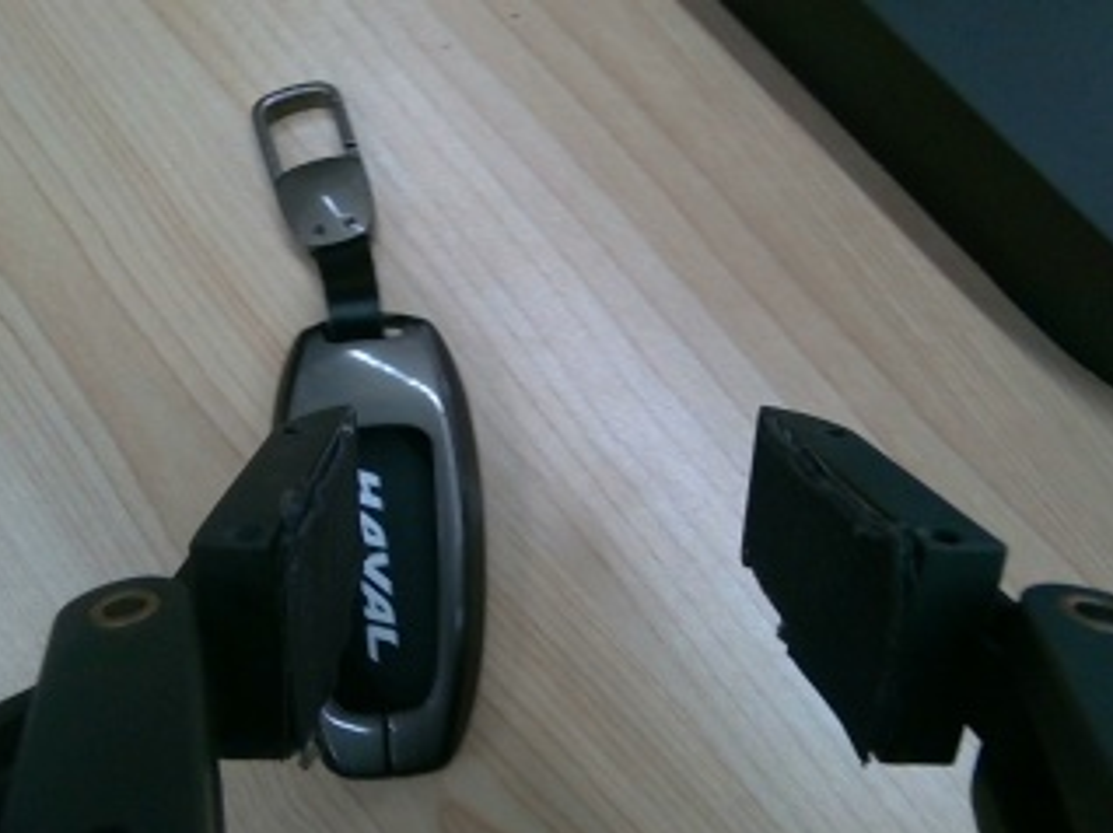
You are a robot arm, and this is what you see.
With the camera unmoved, the horizontal direction the metal clip must move in to be centred is right.
For the metal clip versus the glossy dark key fob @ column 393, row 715 in the camera frame, the vertical direction is up.
